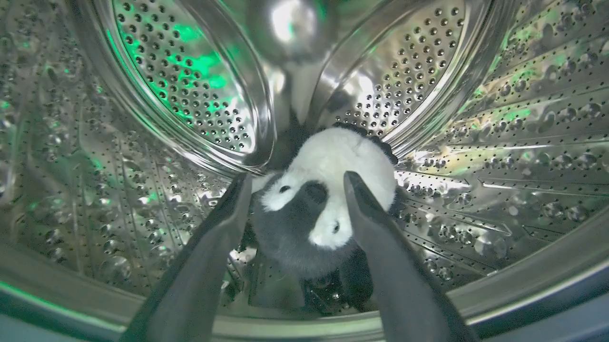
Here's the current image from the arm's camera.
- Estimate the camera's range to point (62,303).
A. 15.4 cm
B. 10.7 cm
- B.
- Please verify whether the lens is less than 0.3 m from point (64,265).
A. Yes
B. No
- A.
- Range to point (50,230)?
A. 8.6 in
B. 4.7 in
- B.
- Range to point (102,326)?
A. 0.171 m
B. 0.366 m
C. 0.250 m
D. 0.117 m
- D.
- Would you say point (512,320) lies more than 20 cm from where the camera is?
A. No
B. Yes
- A.
